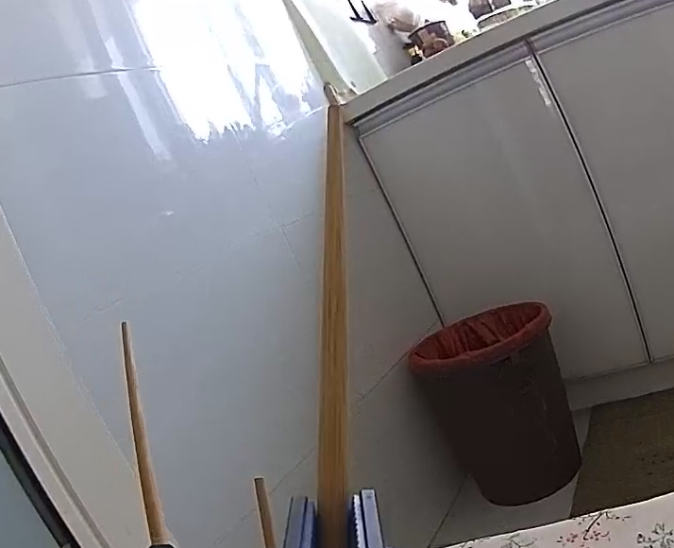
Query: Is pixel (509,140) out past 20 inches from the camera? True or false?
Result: true
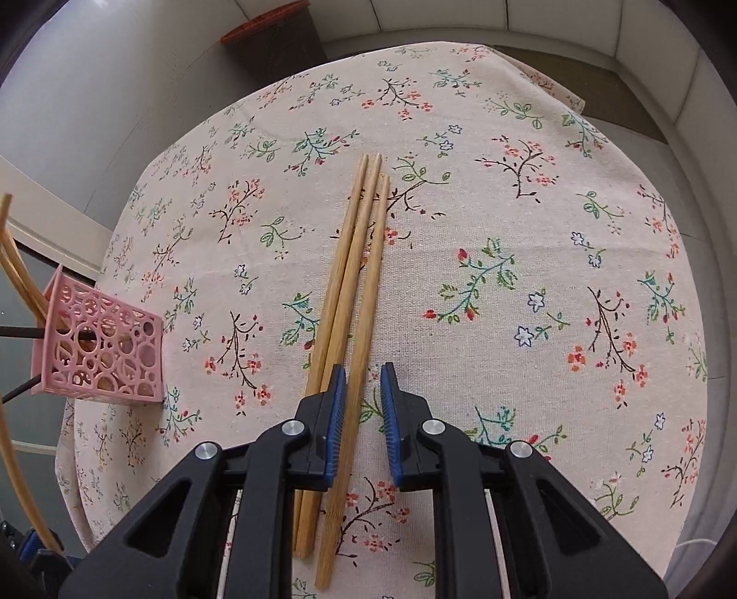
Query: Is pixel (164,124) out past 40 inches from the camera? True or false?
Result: false
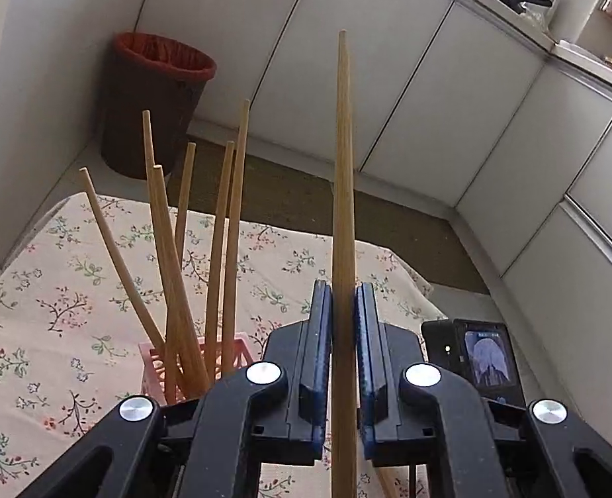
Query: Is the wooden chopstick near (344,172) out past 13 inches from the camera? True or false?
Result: false
